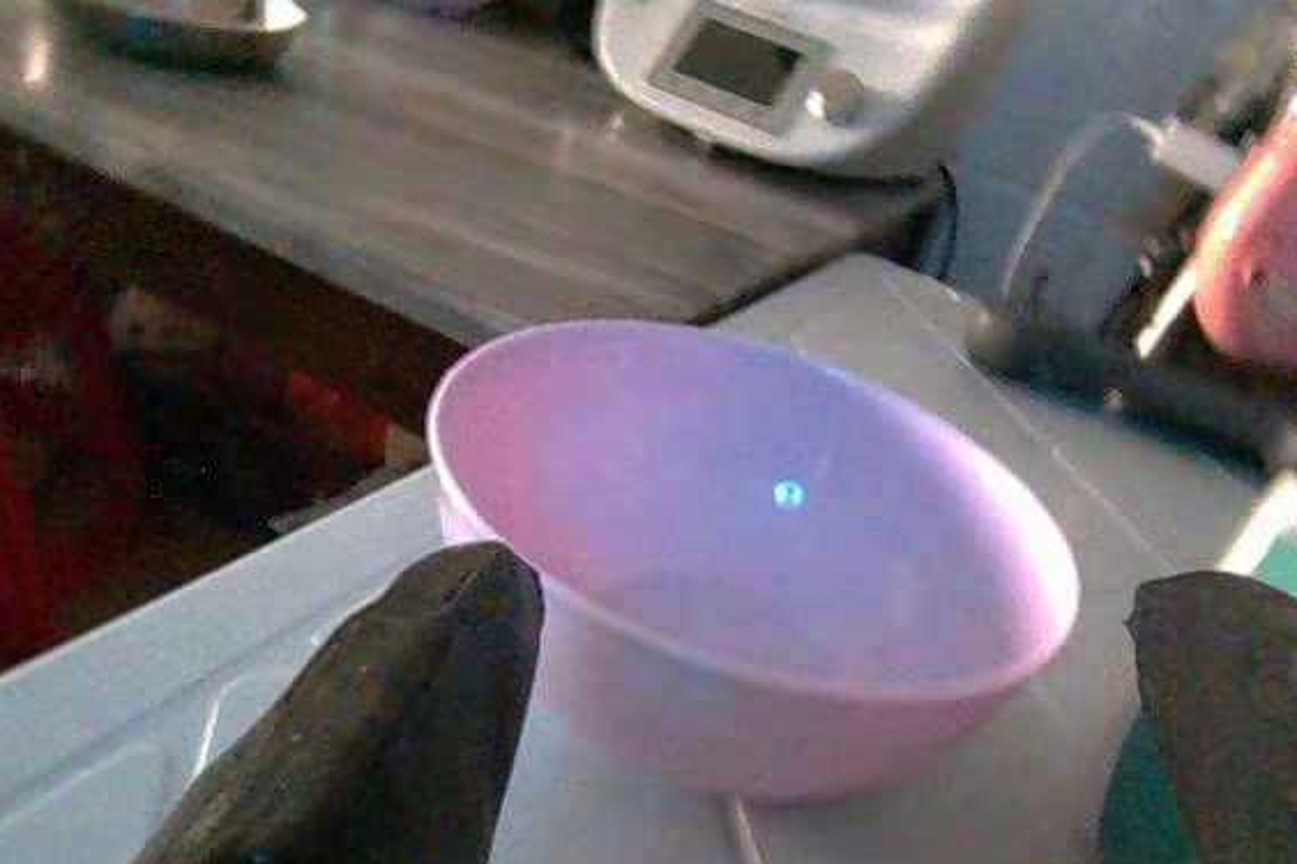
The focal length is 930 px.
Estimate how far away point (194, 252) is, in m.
0.42
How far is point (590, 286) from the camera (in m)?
0.42
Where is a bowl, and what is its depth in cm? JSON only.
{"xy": [805, 586], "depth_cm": 25.5}
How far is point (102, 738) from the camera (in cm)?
17.0
